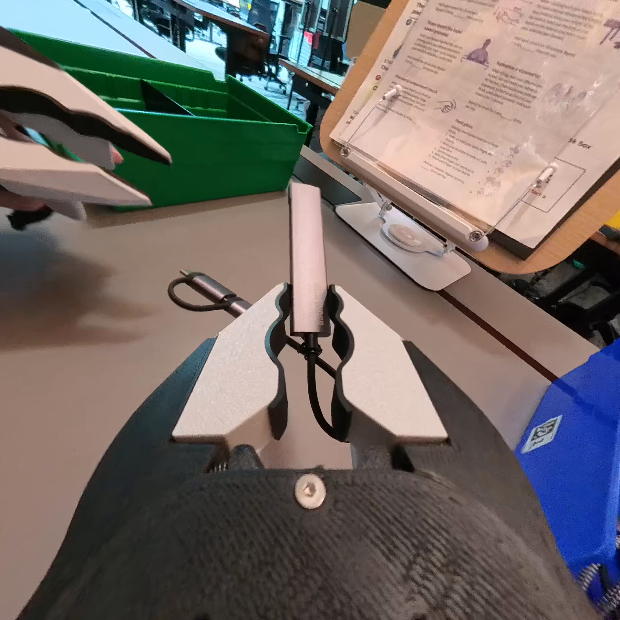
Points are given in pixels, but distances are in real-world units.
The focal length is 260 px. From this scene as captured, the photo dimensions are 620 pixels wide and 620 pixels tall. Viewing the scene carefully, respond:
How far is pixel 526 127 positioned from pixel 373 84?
18.6 centimetres

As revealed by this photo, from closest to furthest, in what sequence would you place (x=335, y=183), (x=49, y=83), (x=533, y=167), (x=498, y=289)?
(x=49, y=83) < (x=533, y=167) < (x=498, y=289) < (x=335, y=183)

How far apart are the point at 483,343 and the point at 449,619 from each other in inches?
13.97

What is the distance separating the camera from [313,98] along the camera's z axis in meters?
1.886

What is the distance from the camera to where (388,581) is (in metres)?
0.040

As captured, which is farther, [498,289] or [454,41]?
[498,289]

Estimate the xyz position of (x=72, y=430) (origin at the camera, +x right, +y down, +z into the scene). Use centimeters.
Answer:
(-14.1, 7.1, 15.4)

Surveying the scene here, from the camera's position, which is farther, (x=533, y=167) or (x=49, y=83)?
(x=533, y=167)

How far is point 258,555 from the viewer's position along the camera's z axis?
0.138ft

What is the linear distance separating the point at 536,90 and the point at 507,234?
0.143 metres

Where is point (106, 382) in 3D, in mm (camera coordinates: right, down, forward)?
(-138, 49, 176)

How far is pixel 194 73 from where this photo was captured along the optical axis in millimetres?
413

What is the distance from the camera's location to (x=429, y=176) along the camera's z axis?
30.0 cm

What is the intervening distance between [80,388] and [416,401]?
205mm

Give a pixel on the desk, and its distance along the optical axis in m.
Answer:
[100, 335], 0.196 m

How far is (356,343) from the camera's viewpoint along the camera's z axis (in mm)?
91

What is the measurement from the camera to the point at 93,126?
0.150 meters

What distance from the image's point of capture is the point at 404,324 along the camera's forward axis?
12.22 inches
